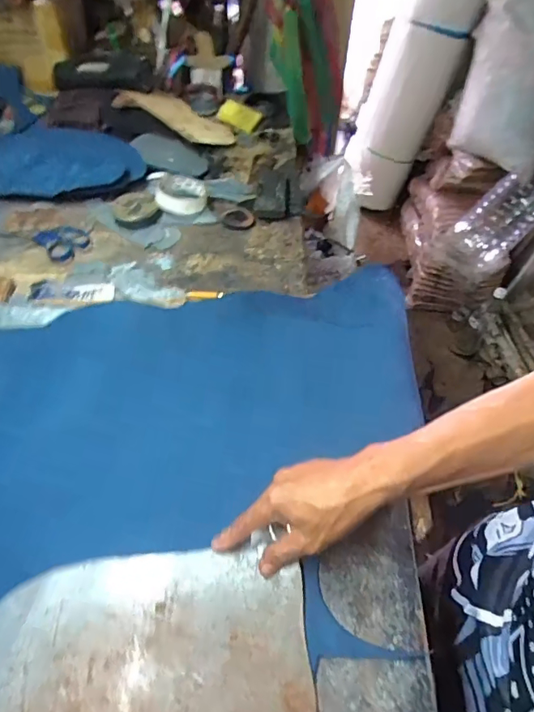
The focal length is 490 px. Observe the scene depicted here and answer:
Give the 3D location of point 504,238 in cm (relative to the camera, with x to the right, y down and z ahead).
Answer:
(82.9, -41.2, 170.6)

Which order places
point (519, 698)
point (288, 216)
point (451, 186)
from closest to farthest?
point (519, 698) → point (288, 216) → point (451, 186)

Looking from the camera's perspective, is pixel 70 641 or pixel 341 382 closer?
pixel 70 641

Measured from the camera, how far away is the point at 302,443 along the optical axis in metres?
0.55

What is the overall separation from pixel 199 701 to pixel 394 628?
170mm

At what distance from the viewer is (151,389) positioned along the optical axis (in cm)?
55.6

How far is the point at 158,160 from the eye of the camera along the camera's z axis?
967 mm

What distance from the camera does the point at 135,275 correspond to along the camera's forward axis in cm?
73.4

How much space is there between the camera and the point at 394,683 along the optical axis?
395 mm

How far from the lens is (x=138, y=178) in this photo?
0.92 meters

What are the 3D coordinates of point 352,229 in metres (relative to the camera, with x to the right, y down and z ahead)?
(0.204, -0.302, 1.171)

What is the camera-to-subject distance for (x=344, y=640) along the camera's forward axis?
1.355 feet

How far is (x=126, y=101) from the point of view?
97.0cm

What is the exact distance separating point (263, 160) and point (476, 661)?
882 millimetres

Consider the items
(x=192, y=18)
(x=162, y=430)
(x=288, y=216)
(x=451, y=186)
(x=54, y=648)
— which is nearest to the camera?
(x=54, y=648)

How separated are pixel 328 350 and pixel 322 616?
0.29 m

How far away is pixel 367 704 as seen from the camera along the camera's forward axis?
390 millimetres

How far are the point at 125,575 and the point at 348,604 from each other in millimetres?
203

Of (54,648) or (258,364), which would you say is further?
(258,364)

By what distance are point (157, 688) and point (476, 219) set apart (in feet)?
5.51

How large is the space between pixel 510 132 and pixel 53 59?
1.47m

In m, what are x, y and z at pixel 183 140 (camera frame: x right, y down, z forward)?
(-0.163, -0.421, 0.957)

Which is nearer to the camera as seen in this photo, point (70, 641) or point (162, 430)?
point (70, 641)
